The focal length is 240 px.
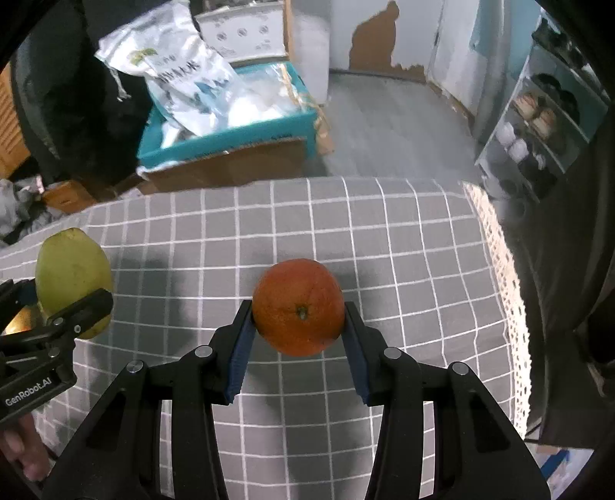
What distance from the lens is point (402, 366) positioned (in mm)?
67

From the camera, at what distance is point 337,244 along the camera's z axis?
24.5 centimetres

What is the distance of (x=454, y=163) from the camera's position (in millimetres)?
821

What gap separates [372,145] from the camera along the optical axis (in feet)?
2.783

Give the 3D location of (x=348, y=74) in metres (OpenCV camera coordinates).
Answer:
(0.322, -1.116, 1.191)

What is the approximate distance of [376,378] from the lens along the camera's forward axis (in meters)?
0.067

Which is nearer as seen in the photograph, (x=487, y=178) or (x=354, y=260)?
(x=354, y=260)

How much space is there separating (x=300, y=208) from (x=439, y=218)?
0.161 metres

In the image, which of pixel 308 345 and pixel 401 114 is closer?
pixel 308 345

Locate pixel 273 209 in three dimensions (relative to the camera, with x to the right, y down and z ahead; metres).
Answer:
(-0.027, -0.043, 0.253)

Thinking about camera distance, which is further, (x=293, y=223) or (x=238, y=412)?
(x=293, y=223)

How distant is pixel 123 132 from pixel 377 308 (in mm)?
699

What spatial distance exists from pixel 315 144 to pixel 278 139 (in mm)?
80

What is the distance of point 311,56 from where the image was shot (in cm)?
73.1

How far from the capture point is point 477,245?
217 mm

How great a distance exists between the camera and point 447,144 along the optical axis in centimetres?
87.9

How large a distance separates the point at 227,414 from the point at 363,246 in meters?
0.218
